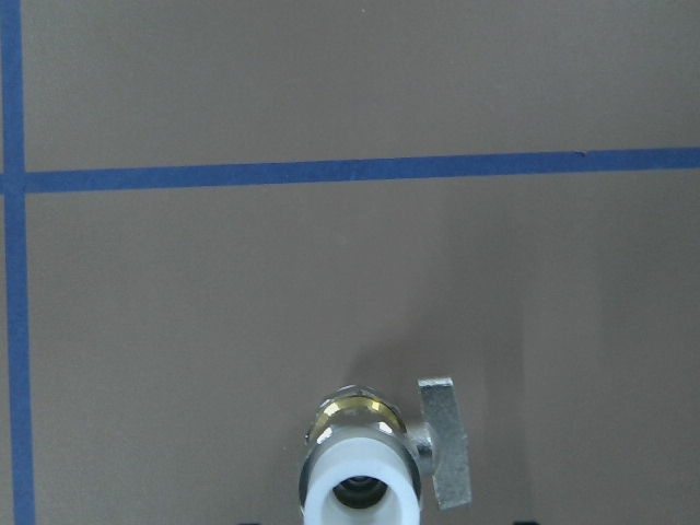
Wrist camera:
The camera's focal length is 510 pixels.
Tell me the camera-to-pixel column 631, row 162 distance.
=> Roughly 24.2 cm.
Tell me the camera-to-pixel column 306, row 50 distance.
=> Roughly 24.3 cm.
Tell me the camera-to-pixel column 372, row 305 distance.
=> Roughly 24.2 cm.
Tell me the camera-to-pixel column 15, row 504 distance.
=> Roughly 24.3 cm.
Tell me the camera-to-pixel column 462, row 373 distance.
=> Roughly 24.2 cm.
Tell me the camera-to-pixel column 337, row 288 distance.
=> Roughly 24.2 cm.
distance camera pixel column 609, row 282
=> Estimated at 24.2 cm.
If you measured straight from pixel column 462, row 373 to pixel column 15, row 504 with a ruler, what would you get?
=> Around 22.4 cm, point to point.
